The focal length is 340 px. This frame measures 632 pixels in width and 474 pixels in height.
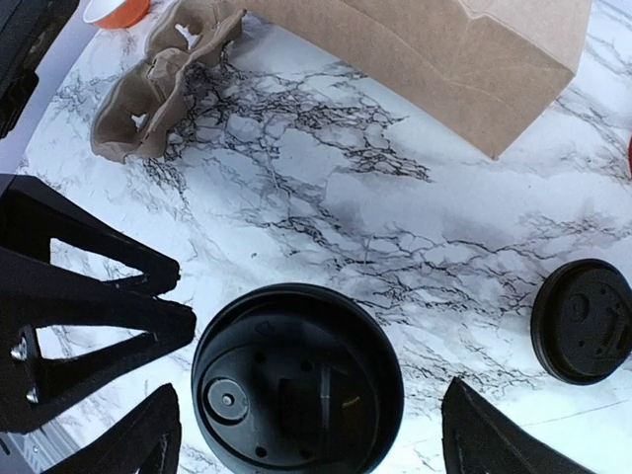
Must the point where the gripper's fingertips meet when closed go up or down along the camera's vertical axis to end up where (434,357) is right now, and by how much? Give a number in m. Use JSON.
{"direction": "down", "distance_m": 0.032}

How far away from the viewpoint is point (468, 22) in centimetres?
12.8

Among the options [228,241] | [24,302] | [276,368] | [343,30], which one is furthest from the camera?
[228,241]

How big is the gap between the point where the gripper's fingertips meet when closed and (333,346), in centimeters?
2.2

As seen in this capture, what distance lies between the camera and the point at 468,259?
0.719ft

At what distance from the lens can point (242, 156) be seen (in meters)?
0.281

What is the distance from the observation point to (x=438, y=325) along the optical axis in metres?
0.214

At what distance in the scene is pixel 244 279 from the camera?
25.5 cm

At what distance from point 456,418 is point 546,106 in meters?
0.162

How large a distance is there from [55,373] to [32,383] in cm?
1.1

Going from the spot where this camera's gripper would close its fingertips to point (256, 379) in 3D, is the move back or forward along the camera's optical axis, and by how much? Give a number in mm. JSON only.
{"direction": "forward", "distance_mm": 19}

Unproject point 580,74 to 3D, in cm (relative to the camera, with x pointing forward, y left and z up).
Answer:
(22.2, -25.4, 14.9)

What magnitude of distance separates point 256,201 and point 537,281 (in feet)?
0.728

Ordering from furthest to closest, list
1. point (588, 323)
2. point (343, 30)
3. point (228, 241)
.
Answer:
point (228, 241)
point (343, 30)
point (588, 323)

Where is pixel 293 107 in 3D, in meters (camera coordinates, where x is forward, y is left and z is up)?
(0.281, 0.012, 0.109)

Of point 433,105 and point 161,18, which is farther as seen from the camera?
point 161,18

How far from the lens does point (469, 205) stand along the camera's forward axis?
0.227 m

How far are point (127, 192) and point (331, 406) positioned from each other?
294 mm

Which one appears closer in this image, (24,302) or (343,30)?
(24,302)

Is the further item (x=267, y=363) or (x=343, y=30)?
(x=343, y=30)

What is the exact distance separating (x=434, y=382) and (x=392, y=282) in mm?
76

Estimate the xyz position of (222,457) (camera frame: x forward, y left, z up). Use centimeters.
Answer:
(10.9, 3.3, -8.6)

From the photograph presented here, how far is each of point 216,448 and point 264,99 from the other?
272mm

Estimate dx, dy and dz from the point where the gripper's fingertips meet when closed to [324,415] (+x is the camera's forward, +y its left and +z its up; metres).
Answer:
(0.012, -0.005, -0.010)

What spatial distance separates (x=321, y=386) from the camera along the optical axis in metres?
0.107

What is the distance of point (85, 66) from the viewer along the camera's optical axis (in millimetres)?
398

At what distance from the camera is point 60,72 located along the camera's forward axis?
415 mm
